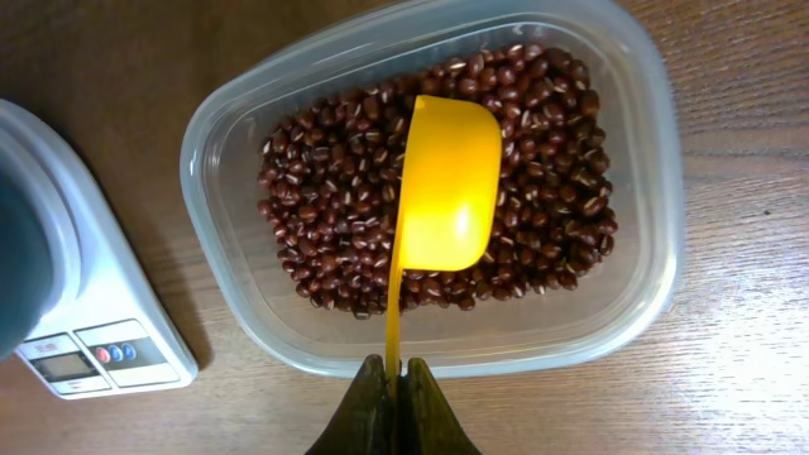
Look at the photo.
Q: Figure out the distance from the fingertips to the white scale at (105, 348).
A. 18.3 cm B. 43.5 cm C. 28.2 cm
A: C
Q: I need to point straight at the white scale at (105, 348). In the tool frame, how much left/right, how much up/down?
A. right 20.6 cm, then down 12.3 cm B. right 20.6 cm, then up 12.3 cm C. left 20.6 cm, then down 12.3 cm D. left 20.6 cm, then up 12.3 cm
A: C
